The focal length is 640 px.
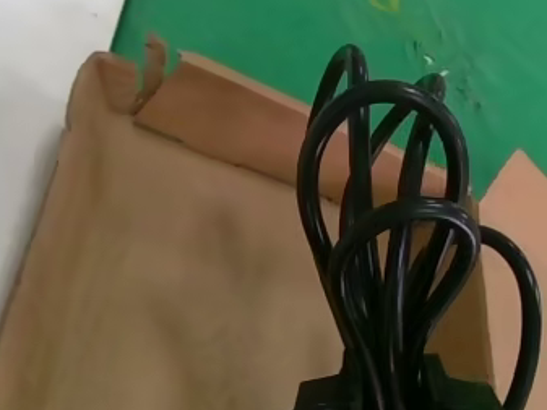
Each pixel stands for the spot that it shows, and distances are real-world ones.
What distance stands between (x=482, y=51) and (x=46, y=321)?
0.41 m

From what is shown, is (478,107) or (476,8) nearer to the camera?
(478,107)

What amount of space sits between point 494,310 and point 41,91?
239 mm

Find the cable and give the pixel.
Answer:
(385, 222)

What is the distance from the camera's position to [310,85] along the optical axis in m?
0.38

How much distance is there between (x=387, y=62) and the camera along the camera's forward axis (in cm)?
43.1

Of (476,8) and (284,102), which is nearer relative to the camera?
(284,102)

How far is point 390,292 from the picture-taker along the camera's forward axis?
0.14 m

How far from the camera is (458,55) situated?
0.48 meters

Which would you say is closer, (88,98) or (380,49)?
(88,98)

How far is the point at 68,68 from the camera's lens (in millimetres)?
304

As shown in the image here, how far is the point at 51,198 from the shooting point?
0.23 metres

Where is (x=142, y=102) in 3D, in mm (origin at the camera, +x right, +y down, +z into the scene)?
(-58, -46, 287)

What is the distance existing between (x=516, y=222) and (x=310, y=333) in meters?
0.14

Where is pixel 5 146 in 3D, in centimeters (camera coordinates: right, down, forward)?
(-11.0, -2.5, 27.5)

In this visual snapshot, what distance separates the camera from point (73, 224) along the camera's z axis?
0.825ft

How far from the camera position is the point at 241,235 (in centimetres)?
31.1

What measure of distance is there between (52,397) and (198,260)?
0.08m
